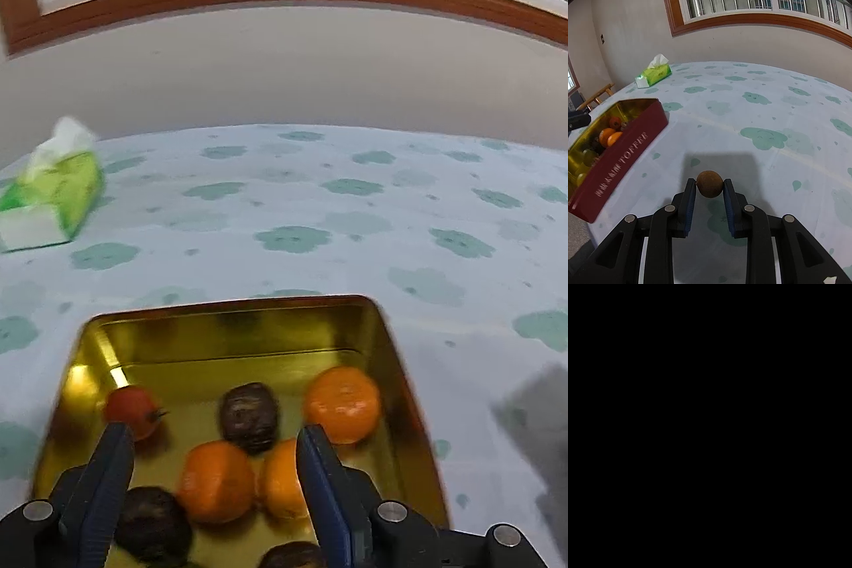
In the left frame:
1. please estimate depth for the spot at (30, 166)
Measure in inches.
approx. 15.1 in
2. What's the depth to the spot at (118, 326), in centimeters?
approx. 22.4 cm
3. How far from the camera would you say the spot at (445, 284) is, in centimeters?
approx. 32.1 cm
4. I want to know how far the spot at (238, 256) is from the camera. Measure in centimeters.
approx. 34.9 cm
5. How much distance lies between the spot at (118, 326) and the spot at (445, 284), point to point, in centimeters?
approx. 25.2 cm
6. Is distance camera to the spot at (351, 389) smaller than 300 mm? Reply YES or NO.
YES
